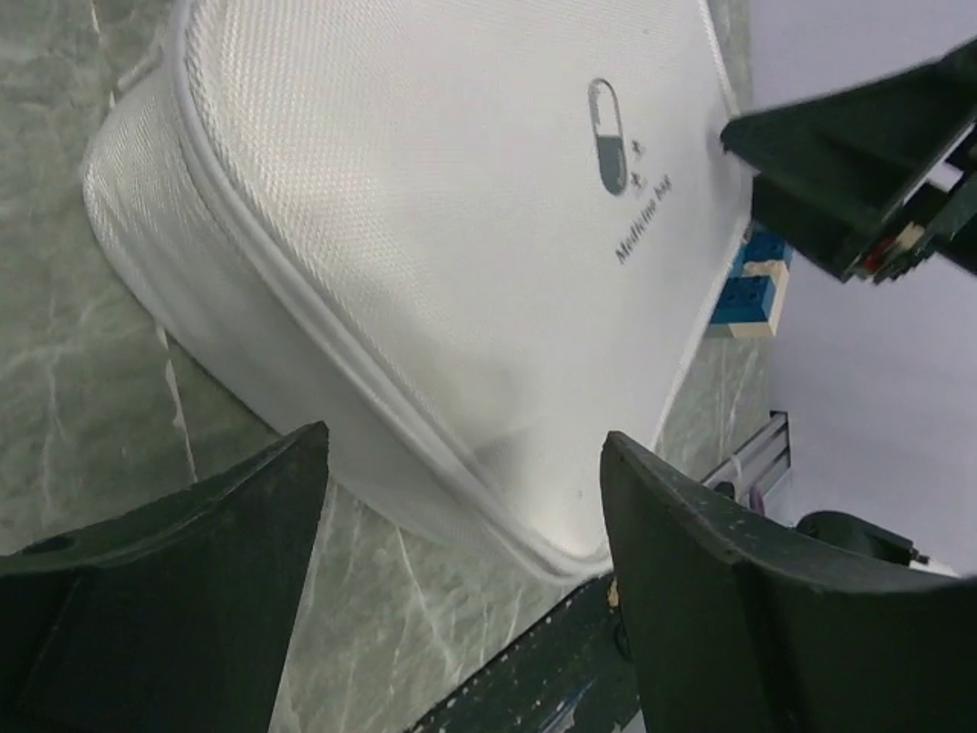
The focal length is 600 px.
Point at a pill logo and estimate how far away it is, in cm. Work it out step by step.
Location: (605, 110)
Edges: (599, 78), (618, 194)
Size in pixels = sqrt((618 - 599)**2 + (194 - 78)**2) = 118 px
Real size ~ 4.0 cm
Depth = focal length * real size / size in pixels = 600 * 4.0 / 118 = 20.3 cm
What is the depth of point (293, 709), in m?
0.23
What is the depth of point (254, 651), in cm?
10.3
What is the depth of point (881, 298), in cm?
60.0
